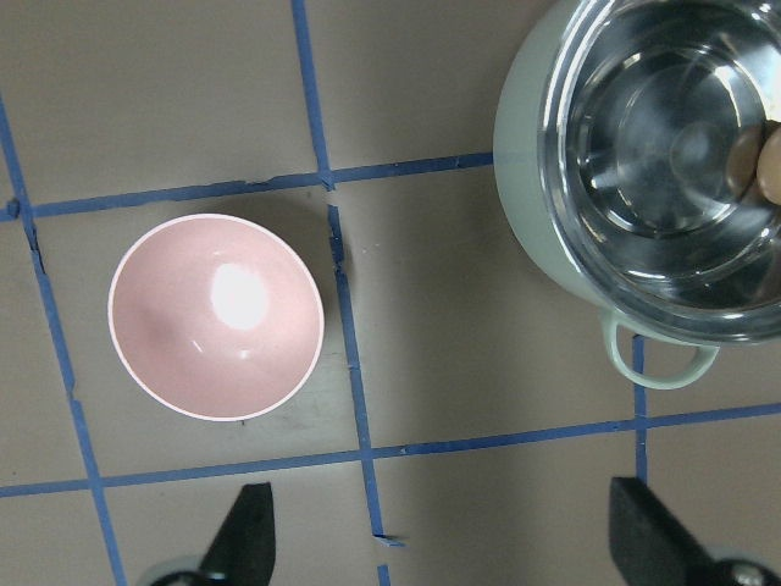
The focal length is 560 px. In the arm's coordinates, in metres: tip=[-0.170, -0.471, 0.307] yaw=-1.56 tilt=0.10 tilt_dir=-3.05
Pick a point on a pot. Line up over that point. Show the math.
Pot: pixel (638, 110)
Where the gripper would land: (405, 288)
Error right in the picture ≈ 0.163 m
Error up in the picture ≈ 0.134 m
Picture right, in the arm's axes = (cos(yaw), sin(yaw)) = (cos(-1.56), sin(-1.56)) = (0.011, -1.000)
Picture up, in the arm's axes = (-sin(yaw), cos(yaw)) = (1.000, 0.011)
Move = error right * picture right + error up * picture up = 0.163 * (0.011, -1.000) + 0.134 * (1.000, 0.011) = (0.136, -0.162) m
Target = tip + move = (-0.170, -0.471) + (0.136, -0.162) = (-0.034, -0.633) m
Length of the move = sqrt(0.136^2 + (-0.162)^2) = 0.212 m
Lined up to begin with (within 0.02 m)? 0.212 >= 0.02, so no
